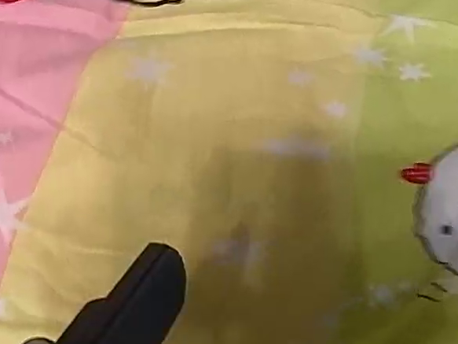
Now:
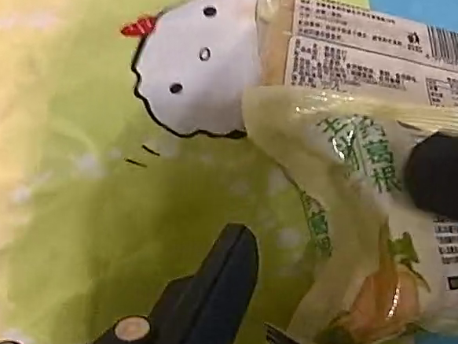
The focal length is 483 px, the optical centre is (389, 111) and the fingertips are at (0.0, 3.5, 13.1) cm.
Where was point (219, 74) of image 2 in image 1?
out of view
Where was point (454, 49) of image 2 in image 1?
out of view
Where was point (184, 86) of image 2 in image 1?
[452, 228]
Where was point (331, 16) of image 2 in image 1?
out of view
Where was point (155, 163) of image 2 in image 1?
[443, 298]
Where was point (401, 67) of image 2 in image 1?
out of view
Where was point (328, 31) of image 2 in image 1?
out of view
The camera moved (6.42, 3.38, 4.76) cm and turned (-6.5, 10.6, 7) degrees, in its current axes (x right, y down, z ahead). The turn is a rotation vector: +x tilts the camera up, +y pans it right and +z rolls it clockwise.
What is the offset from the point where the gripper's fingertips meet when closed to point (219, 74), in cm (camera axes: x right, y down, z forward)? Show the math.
Match in image 1: out of view, so can't triangulate
Depth ≈ 16.1 cm
Right of the camera ≈ -6.0 cm
Down from the camera ≈ -1.3 cm
Offset = (right, down, depth) - fingertips = (-6.0, -1.3, 16.1) - (0.0, 3.5, 13.1) = (-6.0, -4.8, 3.0) cm
Between the fingers? no
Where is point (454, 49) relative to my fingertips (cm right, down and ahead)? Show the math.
Match in image 1: out of view, so can't triangulate
Depth ≈ 19.2 cm
Right of the camera = (x - centre x) × depth / focal length = (454 - 389) × 19.2 / 483 = 2.6 cm
Down from the camera = (y - centre y) × depth / focal length = (49 - 111) × 19.2 / 483 = -2.5 cm
Offset = (right, down, depth) - fingertips = (2.6, -2.5, 19.2) - (0.0, 3.5, 13.1) = (2.6, -6.0, 6.1) cm
Between the fingers? no
